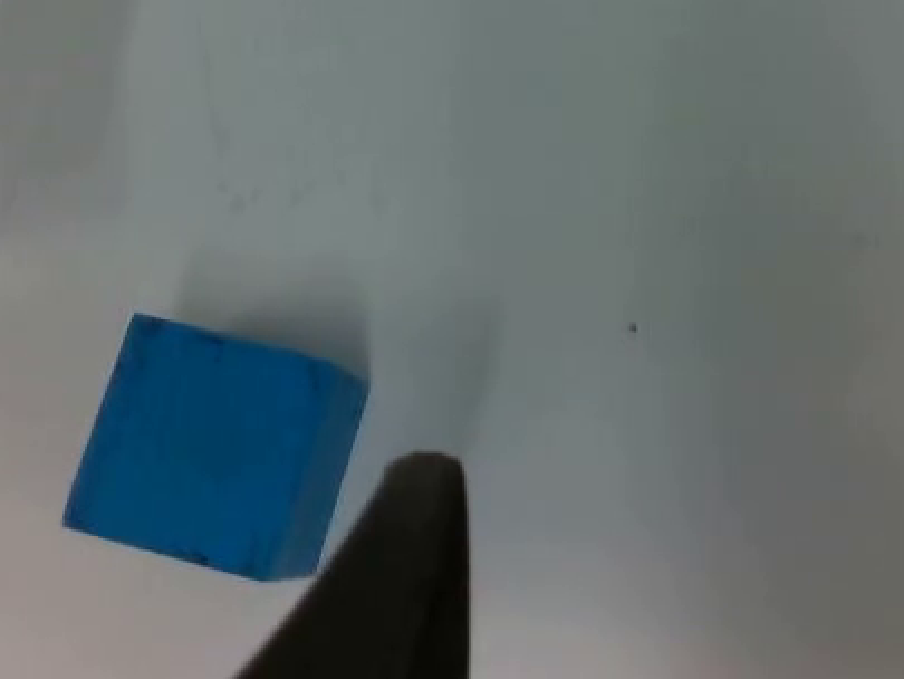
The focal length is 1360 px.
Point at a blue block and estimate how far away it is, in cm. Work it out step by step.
Position in the image: (222, 438)
Endpoints: (99, 416), (337, 484)
Size in the image = √((337 - 99)² + (484 - 416)²) = 248 px
True size ≈ 5.8 cm
Depth = focal length · true size / size in the image = 1360 · 5.8 / 248 = 31.8 cm
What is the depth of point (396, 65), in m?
0.37
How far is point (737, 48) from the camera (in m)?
0.37
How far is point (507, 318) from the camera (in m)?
0.35
